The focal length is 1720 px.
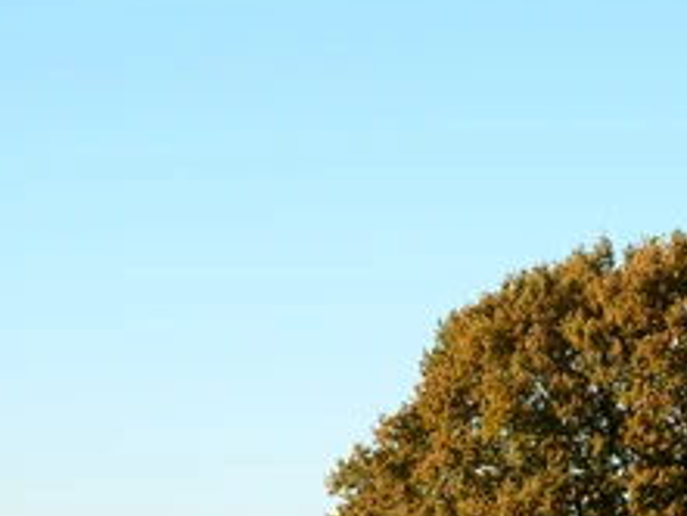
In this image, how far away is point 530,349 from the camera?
42659mm

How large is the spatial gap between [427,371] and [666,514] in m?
8.63

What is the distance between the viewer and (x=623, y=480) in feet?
132

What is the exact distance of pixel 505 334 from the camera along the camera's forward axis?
43.6 meters

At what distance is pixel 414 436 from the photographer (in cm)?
4459

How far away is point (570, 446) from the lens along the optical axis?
41.1 meters

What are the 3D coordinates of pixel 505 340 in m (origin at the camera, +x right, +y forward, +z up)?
(4.12, 43.63, -2.10)

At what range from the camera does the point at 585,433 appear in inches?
1637

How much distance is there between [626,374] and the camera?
41344 millimetres

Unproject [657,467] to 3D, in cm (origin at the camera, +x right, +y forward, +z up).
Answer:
(737, 3982, -493)

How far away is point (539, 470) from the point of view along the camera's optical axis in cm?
4089

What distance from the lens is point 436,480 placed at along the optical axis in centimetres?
4267

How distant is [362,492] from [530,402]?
554cm

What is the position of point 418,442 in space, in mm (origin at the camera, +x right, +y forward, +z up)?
(1926, 44292, -4777)
